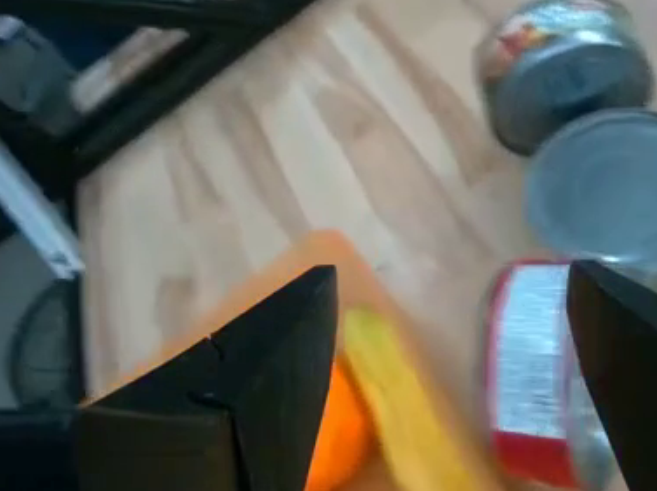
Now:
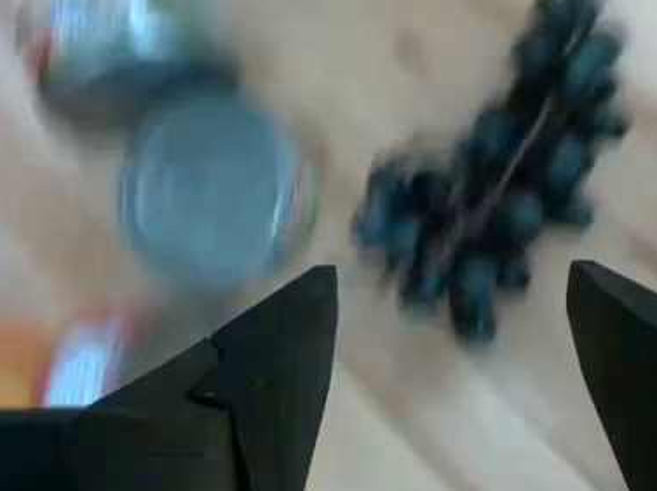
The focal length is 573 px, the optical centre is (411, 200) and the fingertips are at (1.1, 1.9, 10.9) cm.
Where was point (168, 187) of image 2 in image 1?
[571, 193]
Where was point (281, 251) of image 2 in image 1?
out of view
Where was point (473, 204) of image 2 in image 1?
out of view
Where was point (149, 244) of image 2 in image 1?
[549, 239]
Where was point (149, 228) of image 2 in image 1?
[550, 227]
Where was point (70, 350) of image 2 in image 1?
[510, 283]
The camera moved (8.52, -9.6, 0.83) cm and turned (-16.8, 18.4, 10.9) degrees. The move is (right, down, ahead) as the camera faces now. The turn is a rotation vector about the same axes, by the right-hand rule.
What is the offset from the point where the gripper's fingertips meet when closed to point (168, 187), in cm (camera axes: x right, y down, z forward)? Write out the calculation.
Match in image 1: (571, 193)
Lens distortion: small
With the camera's turn undone = (571, 193) rotated by (16.8, -18.4, -10.9) degrees = (365, 9)
Disparity in x = 365 - 168 = 197 px
Pixels from centre = 365 - 411 = -46 px
Depth = (focal length × move right - pixels from centre × move ahead) / disparity = (573 × 8.52 - (-46) × 0.83) / 197 = (4881.96 - (-38.18)) / 197 = 4920.14 / 197 = 25.0 cm
Right of the camera = (x - centre x) × depth / focal length = (168 - 411) × 25.0 / 573 = -10.6 cm
Down from the camera = (y - centre y) × depth / focal length = (187 - 200) × 25.0 / 573 = -0.6 cm
Offset = (right, down, depth) - fingertips = (-10.6, -0.6, 25.0) - (1.1, 1.9, 10.9) = (-11.7, -2.5, 14.1) cm
Between the fingers? no
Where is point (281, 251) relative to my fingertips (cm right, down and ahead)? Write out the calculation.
Match in image 1: out of view, so can't triangulate
Depth by eye ≈ 24.1 cm
Right of the camera = (x - centre x) × depth / focal length = (281 - 411) × 24.1 / 573 = -5.5 cm
Down from the camera = (y - centre y) × depth / focal length = (251 - 200) × 24.1 / 573 = 2.1 cm
Offset = (right, down, depth) - fingertips = (-5.5, 2.1, 24.1) - (1.1, 1.9, 10.9) = (-6.6, 0.2, 13.2) cm
Between the fingers? no
